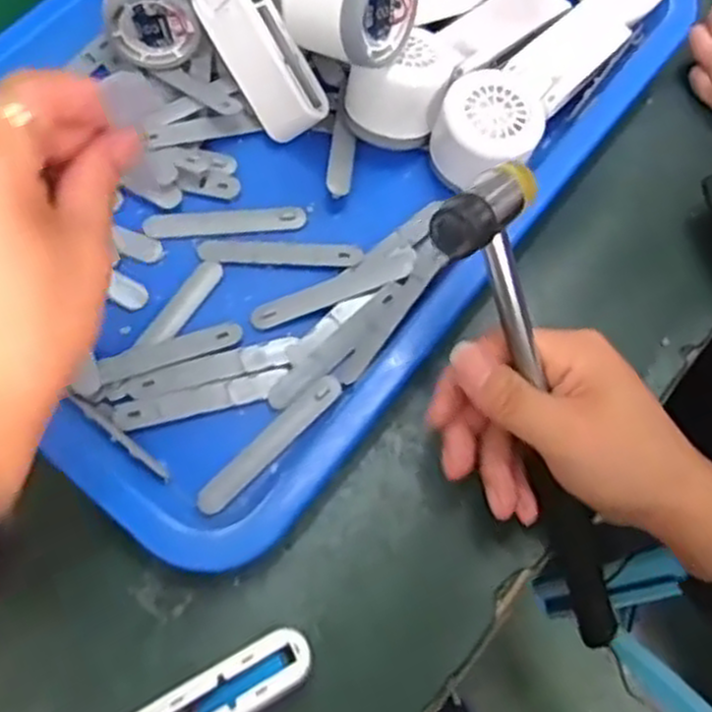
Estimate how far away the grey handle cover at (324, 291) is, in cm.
43.5
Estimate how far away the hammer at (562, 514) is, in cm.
37.0
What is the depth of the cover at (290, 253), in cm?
44.8
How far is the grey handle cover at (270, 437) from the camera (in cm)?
40.4
